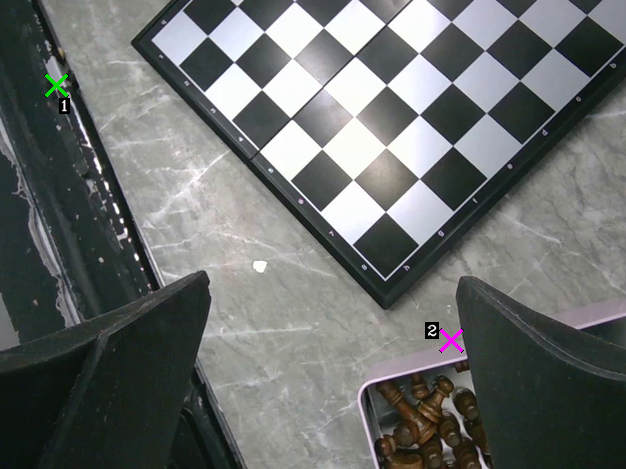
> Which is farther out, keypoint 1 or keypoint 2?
It would be keypoint 1.
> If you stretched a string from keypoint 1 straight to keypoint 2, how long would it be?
It comes to 0.375 meters.
